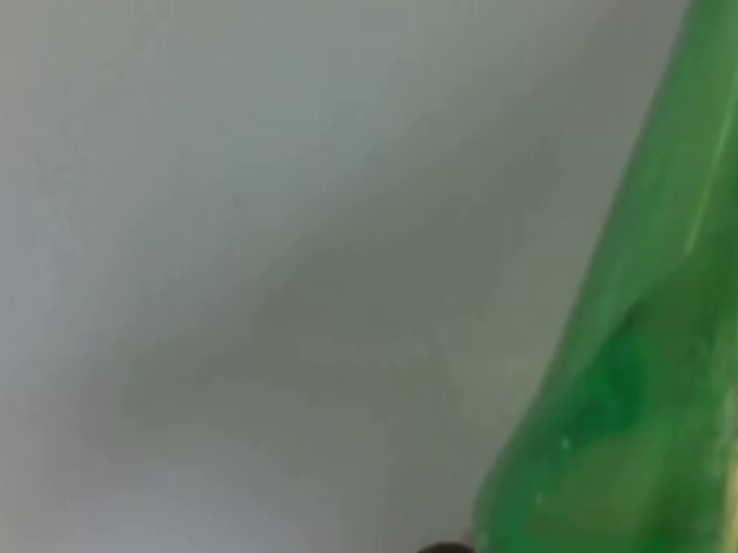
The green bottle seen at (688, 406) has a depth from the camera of 13 cm.
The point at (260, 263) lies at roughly 12 cm from the camera.
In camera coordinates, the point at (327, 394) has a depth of 13 cm.
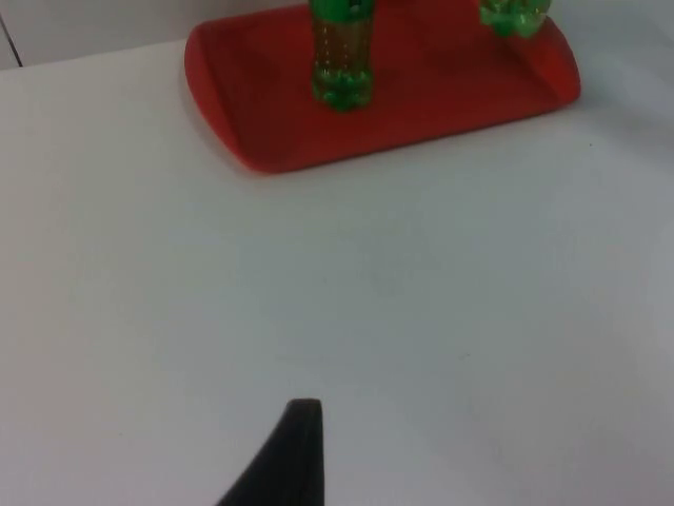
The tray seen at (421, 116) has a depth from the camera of 63 cm.
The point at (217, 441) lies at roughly 42 cm from the camera.
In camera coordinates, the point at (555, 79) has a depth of 66 cm.
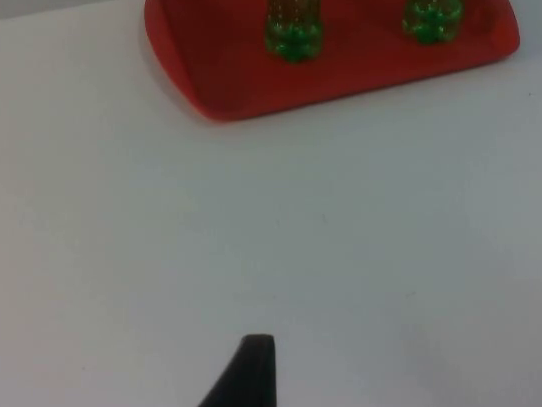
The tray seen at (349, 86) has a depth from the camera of 61 cm.
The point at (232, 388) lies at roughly 9 cm from the camera.
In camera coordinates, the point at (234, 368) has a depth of 10 cm.
